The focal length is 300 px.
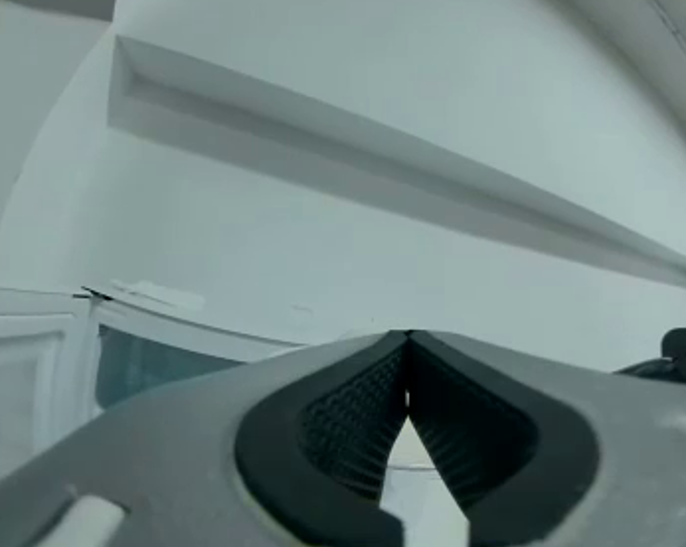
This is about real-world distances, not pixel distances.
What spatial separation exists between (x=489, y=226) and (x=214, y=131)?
32.94 inches

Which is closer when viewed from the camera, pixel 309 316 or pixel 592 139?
pixel 309 316

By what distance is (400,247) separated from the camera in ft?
2.57

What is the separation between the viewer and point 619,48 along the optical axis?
1.17 m

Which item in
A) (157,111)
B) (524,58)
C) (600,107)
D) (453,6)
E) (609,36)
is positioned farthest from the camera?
(609,36)

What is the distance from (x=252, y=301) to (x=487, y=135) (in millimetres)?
743

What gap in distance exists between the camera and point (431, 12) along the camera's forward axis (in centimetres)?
69.4

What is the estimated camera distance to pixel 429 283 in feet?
2.63

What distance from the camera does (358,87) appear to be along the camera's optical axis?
1.992 feet

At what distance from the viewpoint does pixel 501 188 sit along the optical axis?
806 millimetres

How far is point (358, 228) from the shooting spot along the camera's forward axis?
2.484 feet

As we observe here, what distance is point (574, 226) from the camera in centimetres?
97.5

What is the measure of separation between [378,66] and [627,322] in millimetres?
1566

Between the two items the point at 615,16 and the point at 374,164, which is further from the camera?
the point at 615,16

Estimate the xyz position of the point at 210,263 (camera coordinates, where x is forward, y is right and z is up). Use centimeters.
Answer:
(66.5, -29.0, 1.3)

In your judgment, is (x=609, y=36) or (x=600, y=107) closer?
(x=600, y=107)

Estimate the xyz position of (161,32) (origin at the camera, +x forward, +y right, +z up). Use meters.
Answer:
(0.491, -0.436, 0.483)

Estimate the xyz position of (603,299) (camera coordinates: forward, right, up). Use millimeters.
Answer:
(1019, 1102, -183)

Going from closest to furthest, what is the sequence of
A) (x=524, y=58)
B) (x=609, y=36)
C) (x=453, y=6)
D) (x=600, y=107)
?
(x=453, y=6)
(x=524, y=58)
(x=600, y=107)
(x=609, y=36)

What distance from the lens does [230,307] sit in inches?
26.46

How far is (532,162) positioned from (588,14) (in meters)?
1.73

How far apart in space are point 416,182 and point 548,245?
589 mm

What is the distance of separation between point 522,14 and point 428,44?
76.5 cm
